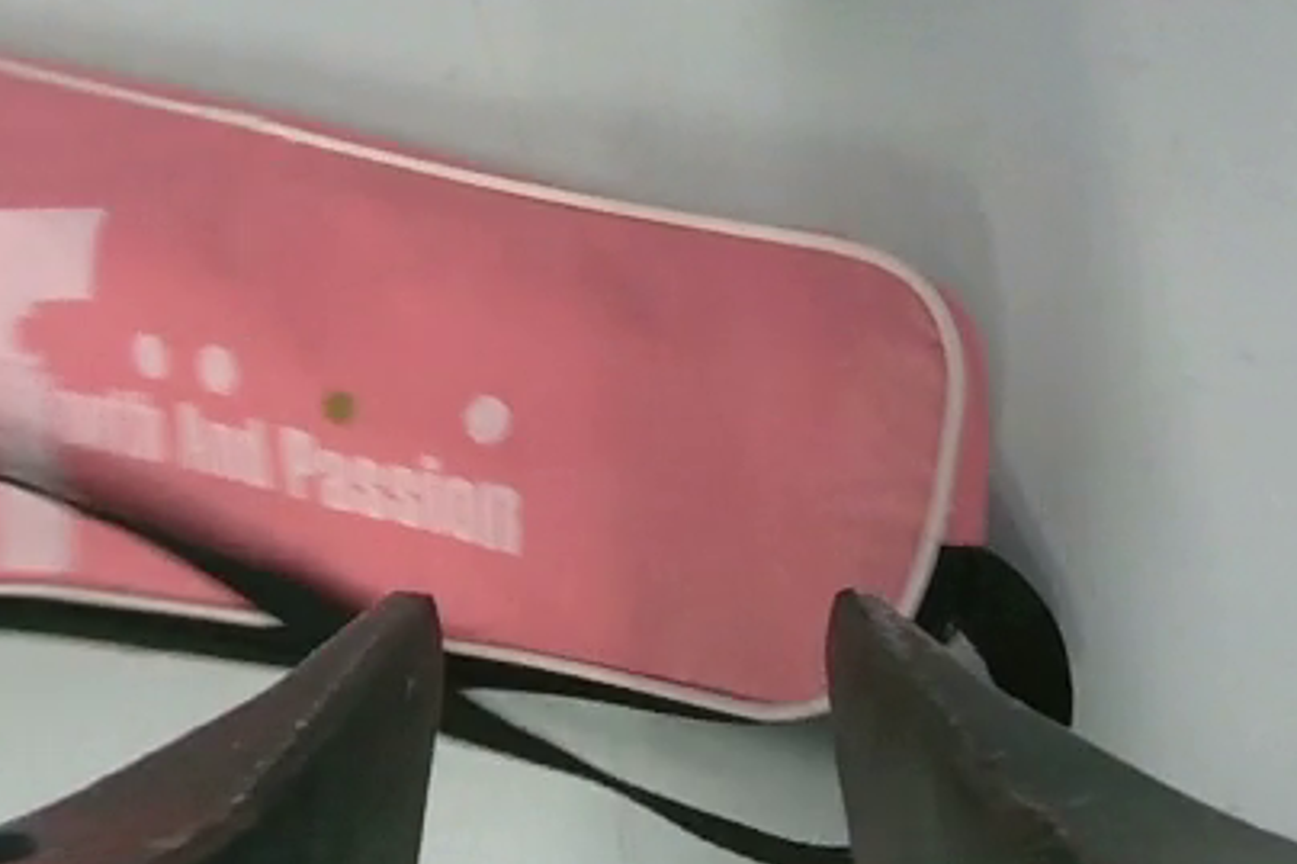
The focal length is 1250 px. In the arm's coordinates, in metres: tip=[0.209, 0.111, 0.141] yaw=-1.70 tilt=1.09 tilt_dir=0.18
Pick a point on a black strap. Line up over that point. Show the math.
Black strap: pixel (983, 599)
Spot straight below the gripper: (934, 601)
Error right in the picture ≈ 0.014 m
Error up in the picture ≈ 0.001 m
Picture right, in the arm's axes = (cos(yaw), sin(yaw)) = (cos(-1.70), sin(-1.70)) = (-0.129, -0.992)
Picture up, in the arm's axes = (-sin(yaw), cos(yaw)) = (0.992, -0.129)
Move = error right × picture right + error up × picture up = 0.014 × (-0.129, -0.992) + 0.001 × (0.992, -0.129) = (-0.001, -0.014) m
Target = tip + move = (0.209, 0.111) + (-0.001, -0.014) = (0.208, 0.097) m
Distance to move = √((-0.001)² + (-0.014)²) = 0.014 m
Lined up before the move (within 0.02 m)? 0.014 < 0.02, so yes
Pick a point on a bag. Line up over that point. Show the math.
Bag: pixel (634, 435)
Spot straight below the gripper: (934, 601)
Error right in the picture ≈ -0.049 m
Error up in the picture ≈ 0.034 m
Picture right, in the arm's axes = (cos(yaw), sin(yaw)) = (cos(-1.70), sin(-1.70)) = (-0.129, -0.992)
Picture up, in the arm's axes = (-sin(yaw), cos(yaw)) = (0.992, -0.129)
Move = error right × picture right + error up × picture up = -0.049 × (-0.129, -0.992) + 0.034 × (0.992, -0.129) = (0.040, 0.044) m
Target = tip + move = (0.209, 0.111) + (0.040, 0.044) = (0.249, 0.155) m
Distance to move = √(0.040² + 0.044²) = 0.059 m
Lined up before the move (within 0.02 m)? 0.059 ≥ 0.02, so no
